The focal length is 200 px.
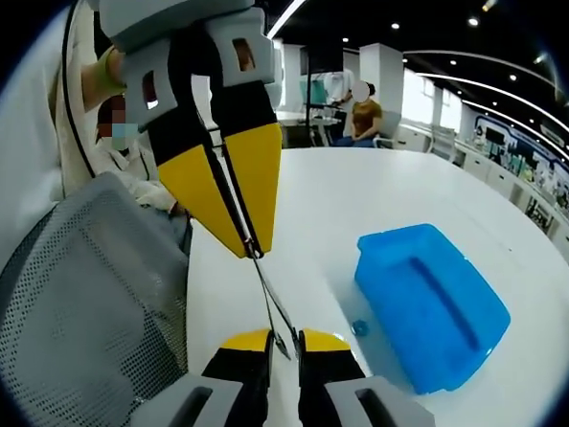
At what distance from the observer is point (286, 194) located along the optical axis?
0.390m

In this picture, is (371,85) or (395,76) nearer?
(371,85)

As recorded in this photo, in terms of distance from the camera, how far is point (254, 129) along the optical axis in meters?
0.068

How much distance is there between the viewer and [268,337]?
83mm

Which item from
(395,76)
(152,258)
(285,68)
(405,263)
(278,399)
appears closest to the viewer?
(278,399)

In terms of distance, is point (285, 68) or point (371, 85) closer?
point (371, 85)

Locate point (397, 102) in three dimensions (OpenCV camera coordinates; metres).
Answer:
(2.276, -2.321, 3.232)

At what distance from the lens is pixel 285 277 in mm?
217

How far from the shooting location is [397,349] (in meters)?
0.129

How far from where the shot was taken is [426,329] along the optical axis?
0.141 metres

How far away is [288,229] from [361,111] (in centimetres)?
211.3

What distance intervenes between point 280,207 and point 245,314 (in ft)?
0.675

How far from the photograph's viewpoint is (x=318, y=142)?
2.402m

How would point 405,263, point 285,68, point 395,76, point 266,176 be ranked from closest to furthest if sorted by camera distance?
1. point 266,176
2. point 405,263
3. point 395,76
4. point 285,68

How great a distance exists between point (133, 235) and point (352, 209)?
33.0 cm

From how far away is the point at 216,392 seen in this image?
0.040 m

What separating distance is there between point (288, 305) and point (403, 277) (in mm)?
141

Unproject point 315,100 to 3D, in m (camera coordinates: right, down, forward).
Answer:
(0.290, -1.078, 1.685)

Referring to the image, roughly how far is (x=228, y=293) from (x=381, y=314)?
15.7 centimetres

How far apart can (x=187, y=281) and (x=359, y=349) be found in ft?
0.649

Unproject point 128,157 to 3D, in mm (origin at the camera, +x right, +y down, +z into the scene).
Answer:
(-717, -278, 710)

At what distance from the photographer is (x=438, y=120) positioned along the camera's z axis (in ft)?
13.375

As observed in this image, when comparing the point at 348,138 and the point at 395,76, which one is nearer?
the point at 348,138
